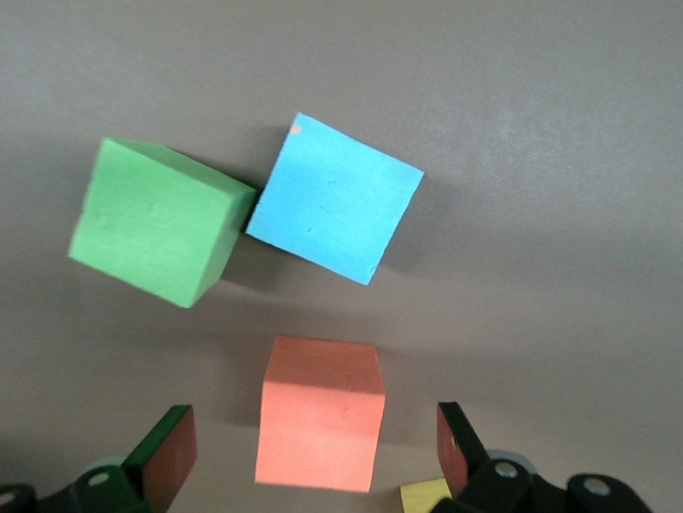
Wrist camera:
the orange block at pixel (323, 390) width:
2.4 inches
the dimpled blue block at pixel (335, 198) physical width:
2.4 inches
